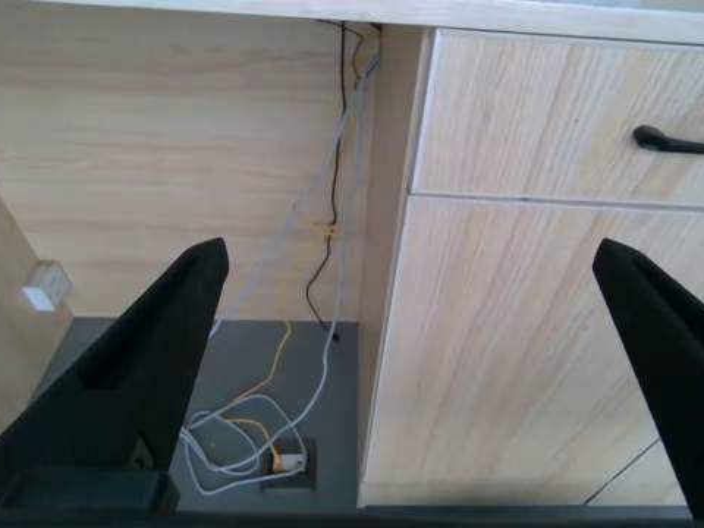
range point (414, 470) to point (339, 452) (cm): 30.4
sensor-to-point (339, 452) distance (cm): 104.3
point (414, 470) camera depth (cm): 77.5
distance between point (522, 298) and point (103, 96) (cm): 76.2
